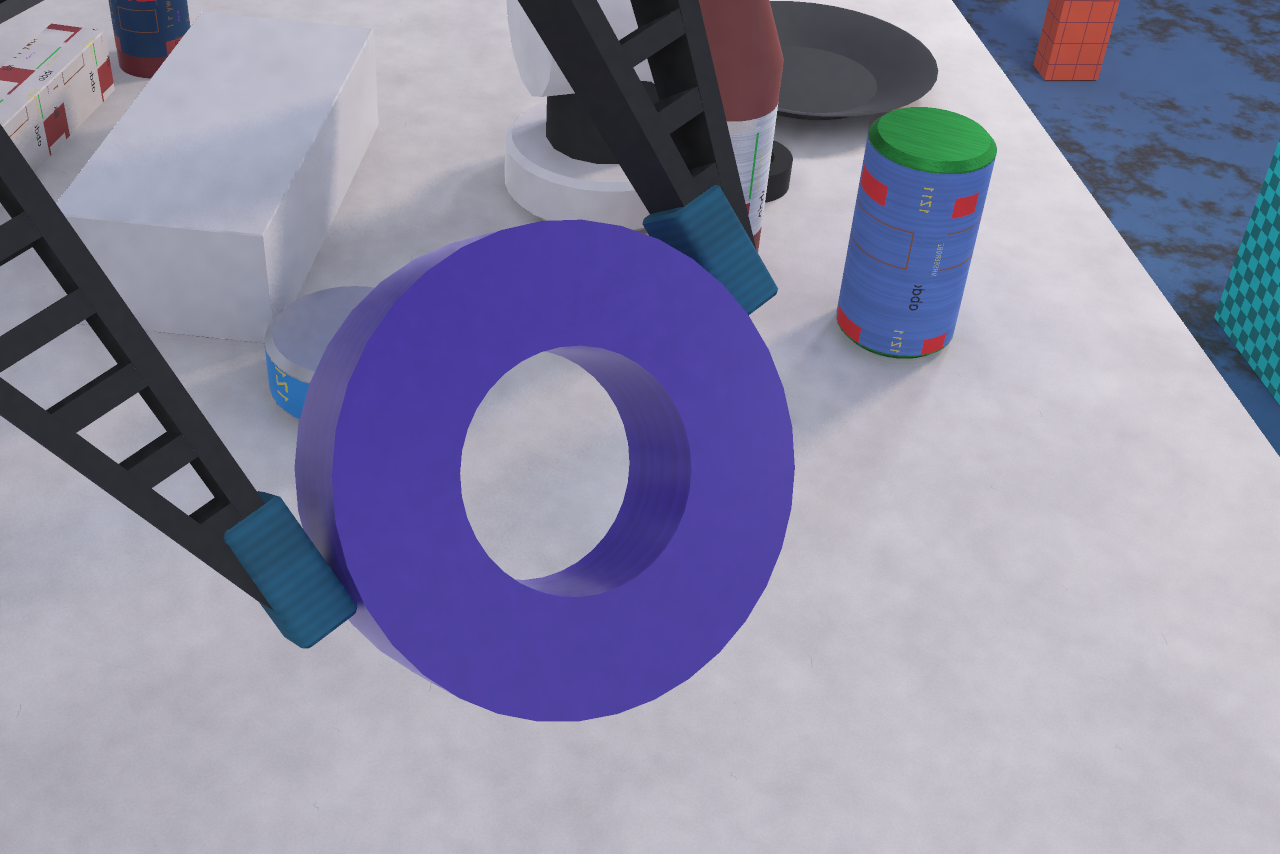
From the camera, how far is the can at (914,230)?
about 77.6 centimeters
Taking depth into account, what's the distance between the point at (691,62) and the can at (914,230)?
about 59.1 centimeters
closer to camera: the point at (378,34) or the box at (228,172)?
the box at (228,172)
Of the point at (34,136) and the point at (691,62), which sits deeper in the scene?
the point at (34,136)
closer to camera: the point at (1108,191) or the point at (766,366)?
the point at (766,366)
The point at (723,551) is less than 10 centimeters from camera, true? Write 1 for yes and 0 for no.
0
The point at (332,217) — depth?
about 89.9 centimeters
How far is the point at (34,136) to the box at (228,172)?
about 18.8 centimeters
